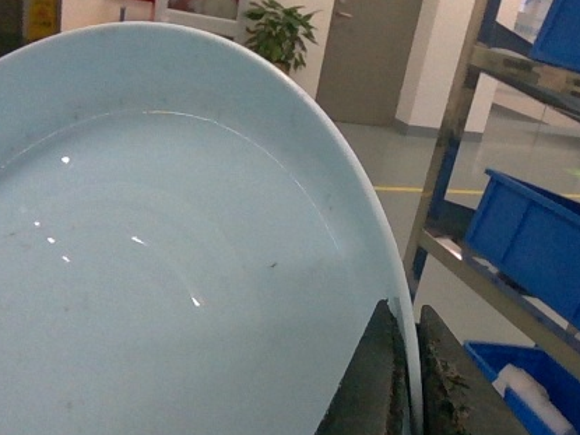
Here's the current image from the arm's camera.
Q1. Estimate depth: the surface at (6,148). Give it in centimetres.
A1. 16.2 cm

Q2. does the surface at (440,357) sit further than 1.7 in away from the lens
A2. yep

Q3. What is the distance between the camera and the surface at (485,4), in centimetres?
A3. 110.5 cm

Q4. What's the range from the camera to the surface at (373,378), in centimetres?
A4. 7.7 cm

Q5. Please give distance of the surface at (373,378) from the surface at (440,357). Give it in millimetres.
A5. 11 mm

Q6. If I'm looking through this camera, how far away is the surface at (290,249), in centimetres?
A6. 12.0 cm

